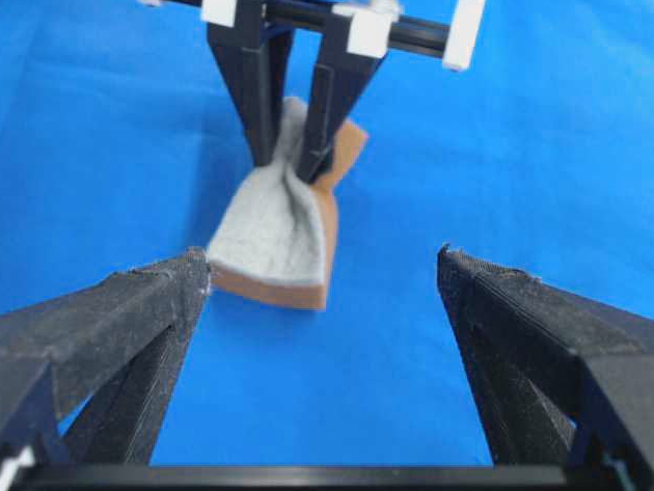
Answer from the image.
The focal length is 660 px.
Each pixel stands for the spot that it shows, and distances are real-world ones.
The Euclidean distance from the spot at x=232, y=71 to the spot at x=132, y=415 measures 18.0 centimetres.
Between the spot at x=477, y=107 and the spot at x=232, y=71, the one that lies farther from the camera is the spot at x=477, y=107.
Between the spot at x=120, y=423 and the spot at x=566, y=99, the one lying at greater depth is the spot at x=566, y=99.
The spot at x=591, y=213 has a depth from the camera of 36.5 centimetres.
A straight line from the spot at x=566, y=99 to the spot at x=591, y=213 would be 7.5 centimetres long.
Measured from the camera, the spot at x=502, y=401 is 13.1 centimetres away.
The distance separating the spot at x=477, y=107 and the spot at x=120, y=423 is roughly 31.1 centimetres.
